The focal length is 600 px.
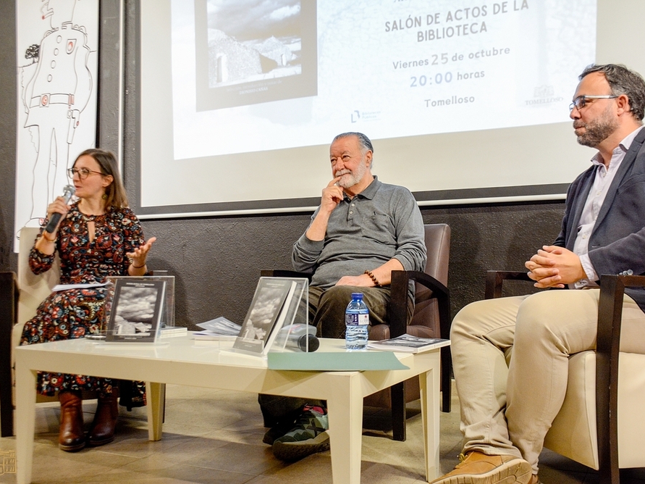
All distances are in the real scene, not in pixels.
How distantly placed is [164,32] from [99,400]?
228 cm

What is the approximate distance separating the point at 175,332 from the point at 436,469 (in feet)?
2.92

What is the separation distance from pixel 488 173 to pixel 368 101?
2.24 feet

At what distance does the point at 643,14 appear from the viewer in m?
2.37

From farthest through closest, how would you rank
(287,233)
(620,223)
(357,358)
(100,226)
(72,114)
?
1. (72,114)
2. (287,233)
3. (100,226)
4. (620,223)
5. (357,358)

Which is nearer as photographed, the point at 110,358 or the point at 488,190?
the point at 110,358

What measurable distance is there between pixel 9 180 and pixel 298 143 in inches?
87.4

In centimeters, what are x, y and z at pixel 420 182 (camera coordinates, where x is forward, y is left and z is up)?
(283, -47, 28)

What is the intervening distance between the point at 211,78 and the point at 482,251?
179 centimetres

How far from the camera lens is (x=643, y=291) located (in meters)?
1.51

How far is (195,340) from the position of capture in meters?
1.71

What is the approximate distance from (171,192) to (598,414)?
269 centimetres

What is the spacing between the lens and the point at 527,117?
2577mm

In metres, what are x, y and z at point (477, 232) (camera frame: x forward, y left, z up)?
(2.72, -0.70, 0.04)

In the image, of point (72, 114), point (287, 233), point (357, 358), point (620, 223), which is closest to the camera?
point (357, 358)

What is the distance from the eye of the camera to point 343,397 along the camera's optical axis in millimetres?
1248

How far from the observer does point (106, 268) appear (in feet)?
8.14

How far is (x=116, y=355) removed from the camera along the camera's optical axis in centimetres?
151

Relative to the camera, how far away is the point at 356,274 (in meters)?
2.39

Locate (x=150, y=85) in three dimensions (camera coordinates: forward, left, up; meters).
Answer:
(3.56, 1.02, 0.93)

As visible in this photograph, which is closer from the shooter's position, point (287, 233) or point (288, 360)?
point (288, 360)

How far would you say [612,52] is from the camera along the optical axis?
7.93 ft
